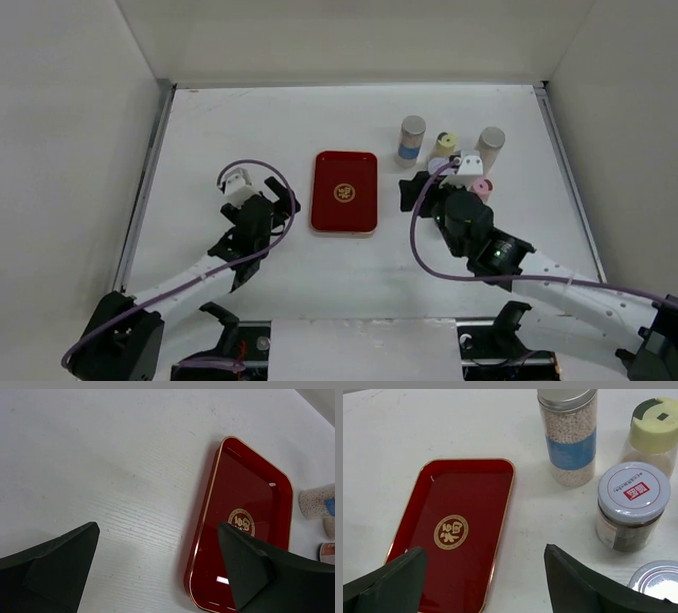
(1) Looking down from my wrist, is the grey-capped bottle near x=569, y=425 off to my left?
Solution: no
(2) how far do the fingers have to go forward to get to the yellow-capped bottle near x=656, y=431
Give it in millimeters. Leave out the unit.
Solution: 145
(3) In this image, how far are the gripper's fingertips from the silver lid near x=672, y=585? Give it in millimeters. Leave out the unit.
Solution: 159
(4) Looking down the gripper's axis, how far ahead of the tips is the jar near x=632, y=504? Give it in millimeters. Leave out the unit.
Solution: 84
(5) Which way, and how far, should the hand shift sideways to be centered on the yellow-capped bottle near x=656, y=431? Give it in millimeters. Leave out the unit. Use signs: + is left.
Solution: -161
